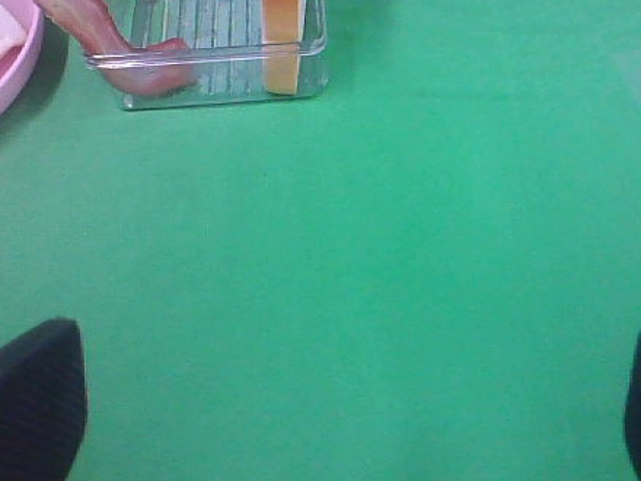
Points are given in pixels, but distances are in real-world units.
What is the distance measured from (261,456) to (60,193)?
18.2 cm

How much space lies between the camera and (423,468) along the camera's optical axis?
32.6 centimetres

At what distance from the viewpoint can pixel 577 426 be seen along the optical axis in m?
0.330

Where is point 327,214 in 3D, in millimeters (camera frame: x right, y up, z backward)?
(4, 14, -389)

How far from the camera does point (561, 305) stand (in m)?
0.358

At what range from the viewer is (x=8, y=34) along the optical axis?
1.483 ft

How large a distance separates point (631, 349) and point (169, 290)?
0.744ft

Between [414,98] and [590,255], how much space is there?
0.136 meters

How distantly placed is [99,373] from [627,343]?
250 mm

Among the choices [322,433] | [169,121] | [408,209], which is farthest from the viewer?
[169,121]

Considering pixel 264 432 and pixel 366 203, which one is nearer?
pixel 264 432

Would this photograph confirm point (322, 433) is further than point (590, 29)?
No

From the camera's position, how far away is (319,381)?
347mm

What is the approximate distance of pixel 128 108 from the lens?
1.413 feet

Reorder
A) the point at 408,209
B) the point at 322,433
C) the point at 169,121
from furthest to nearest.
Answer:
1. the point at 169,121
2. the point at 408,209
3. the point at 322,433

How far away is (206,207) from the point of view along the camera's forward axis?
1.299 feet

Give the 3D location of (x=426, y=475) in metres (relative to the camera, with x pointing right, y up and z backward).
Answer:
(0.046, -0.102, -0.325)

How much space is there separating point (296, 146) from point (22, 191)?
0.150m

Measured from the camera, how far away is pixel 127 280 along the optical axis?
0.378m

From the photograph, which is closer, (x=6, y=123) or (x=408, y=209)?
(x=408, y=209)

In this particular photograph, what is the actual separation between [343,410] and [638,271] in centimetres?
16.4

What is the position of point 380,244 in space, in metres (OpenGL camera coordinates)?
(0.032, -0.002, -0.380)

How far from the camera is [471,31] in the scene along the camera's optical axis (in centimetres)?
44.9
